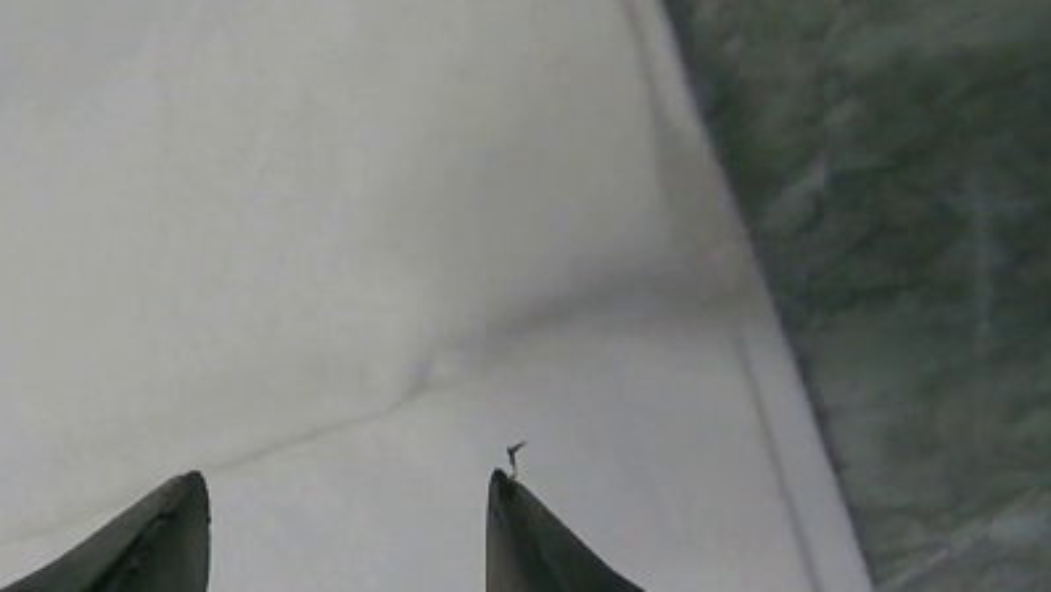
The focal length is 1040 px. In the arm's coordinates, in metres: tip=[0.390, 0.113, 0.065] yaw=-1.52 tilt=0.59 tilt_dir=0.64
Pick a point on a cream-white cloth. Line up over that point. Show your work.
Cream-white cloth: at (249, 144)
Spot straight below the gripper: (450, 374)
Gap right in the image ≈ -0.039 m
Gap up in the image ≈ 0.041 m
Image right, in the arm's axes = (cos(yaw), sin(yaw)) = (cos(-1.52), sin(-1.52)) = (0.051, -0.999)
Image up, in the arm's axes = (-sin(yaw), cos(yaw)) = (0.999, 0.051)
Move = gap right × image right + gap up × image up = -0.039 × (0.051, -0.999) + 0.041 × (0.999, 0.051) = (0.039, 0.041) m
Target = tip + move = (0.390, 0.113) + (0.039, 0.041) = (0.429, 0.154) m
Distance to move = √(0.039² + 0.041²) = 0.057 m
Lined up before the move (within 0.02 m)? 0.057 ≥ 0.02, so no
